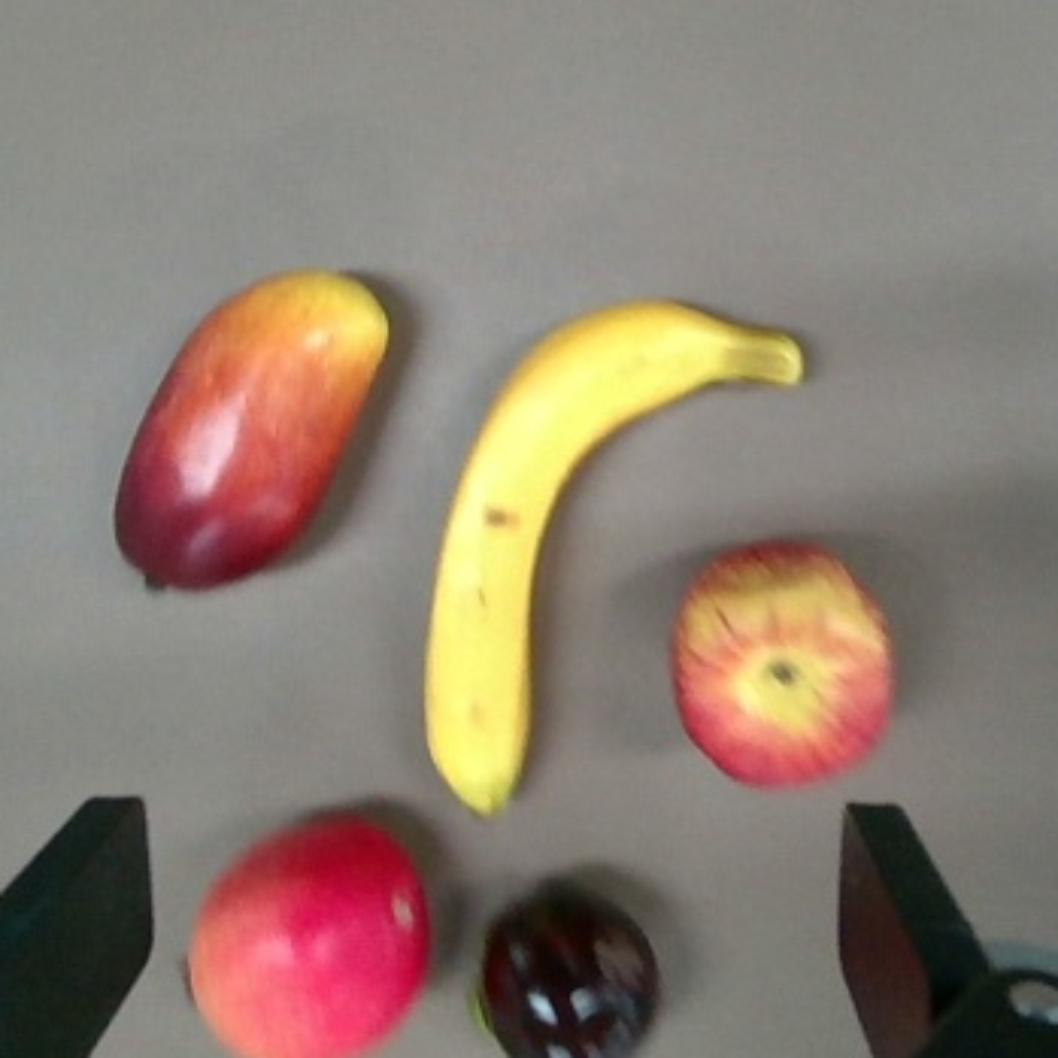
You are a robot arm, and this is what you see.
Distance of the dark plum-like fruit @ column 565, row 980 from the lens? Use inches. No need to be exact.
Approx. 15 in

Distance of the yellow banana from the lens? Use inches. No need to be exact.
Approx. 15 in

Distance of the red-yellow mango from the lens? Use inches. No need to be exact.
Approx. 15 in

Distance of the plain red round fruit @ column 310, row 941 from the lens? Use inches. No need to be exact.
Approx. 14 in

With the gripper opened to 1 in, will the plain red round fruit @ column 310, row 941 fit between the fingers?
No

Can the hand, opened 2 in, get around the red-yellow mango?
No

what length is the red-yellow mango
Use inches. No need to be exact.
Approx. 5 in

